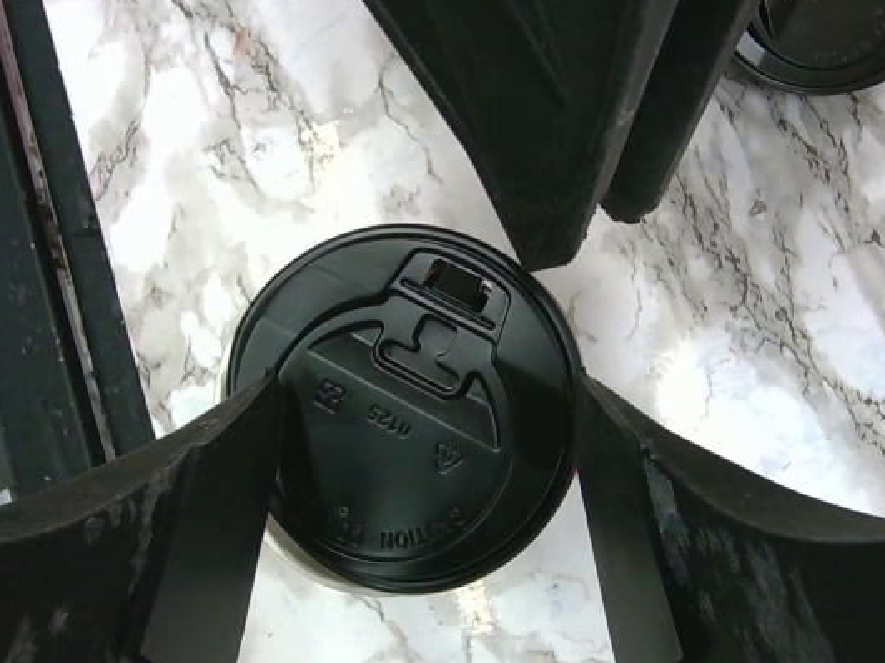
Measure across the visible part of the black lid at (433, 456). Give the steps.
Real span ≈ 8.5 cm
Endpoints: (353, 233), (477, 577)
Span in the image = √((477 − 353)² + (577 − 233)²) = 366 px
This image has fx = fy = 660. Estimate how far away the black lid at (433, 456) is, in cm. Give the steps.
Distance = focal length × real span / span in the image = 660 × 8.5 / 366 = 15.3 cm
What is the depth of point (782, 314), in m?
0.248
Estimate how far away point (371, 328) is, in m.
0.154
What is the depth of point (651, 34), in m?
0.102
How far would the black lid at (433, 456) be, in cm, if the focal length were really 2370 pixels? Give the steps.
Distance = focal length × real span / span in the image = 2370 × 8.5 / 366 = 55.0 cm
